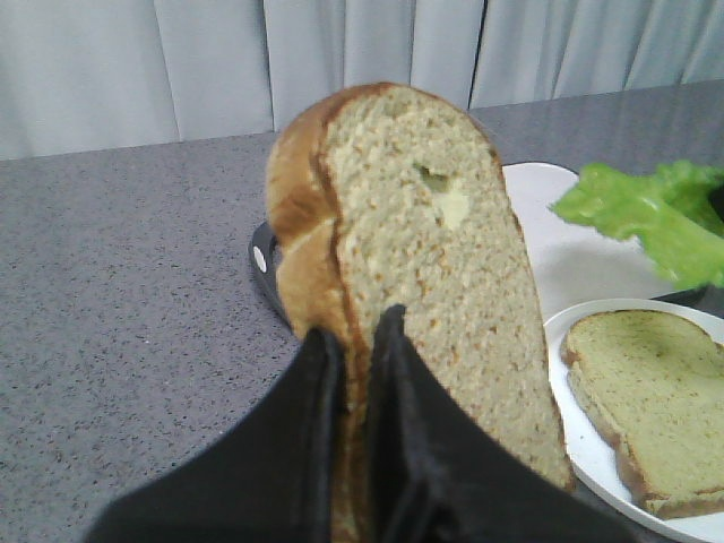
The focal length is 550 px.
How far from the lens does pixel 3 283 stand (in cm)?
44.3

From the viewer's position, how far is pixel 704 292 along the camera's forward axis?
17.46 inches

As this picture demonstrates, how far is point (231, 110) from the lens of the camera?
0.675 m

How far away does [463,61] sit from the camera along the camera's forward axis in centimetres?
74.3

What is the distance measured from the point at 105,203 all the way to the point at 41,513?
329 mm

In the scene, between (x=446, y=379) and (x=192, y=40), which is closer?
(x=446, y=379)

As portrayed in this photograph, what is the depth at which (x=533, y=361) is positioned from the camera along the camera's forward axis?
0.178m

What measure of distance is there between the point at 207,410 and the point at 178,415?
0.017 meters

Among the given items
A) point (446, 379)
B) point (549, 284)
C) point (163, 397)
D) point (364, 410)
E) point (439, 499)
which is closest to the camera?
point (439, 499)

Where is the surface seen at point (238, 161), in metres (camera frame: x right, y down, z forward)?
(-0.143, -0.097, 0.635)

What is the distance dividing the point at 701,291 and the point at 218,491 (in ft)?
1.566

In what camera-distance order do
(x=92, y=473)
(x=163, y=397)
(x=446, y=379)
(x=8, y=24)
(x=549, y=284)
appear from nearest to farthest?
(x=446, y=379) → (x=92, y=473) → (x=163, y=397) → (x=549, y=284) → (x=8, y=24)

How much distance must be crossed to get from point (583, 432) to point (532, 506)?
0.295 meters

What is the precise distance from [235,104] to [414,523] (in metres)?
0.656

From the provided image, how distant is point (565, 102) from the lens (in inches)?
32.01

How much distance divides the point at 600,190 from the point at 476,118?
16.46 inches

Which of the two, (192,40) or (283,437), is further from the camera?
(192,40)

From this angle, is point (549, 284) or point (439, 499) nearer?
point (439, 499)

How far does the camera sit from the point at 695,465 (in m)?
0.291

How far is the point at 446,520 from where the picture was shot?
0.200 ft

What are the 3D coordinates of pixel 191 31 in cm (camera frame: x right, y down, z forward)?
(-18.7, -23.5, 61.0)

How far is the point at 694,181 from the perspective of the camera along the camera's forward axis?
0.354 m

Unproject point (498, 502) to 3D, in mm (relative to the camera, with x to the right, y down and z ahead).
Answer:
(15, 29, 63)
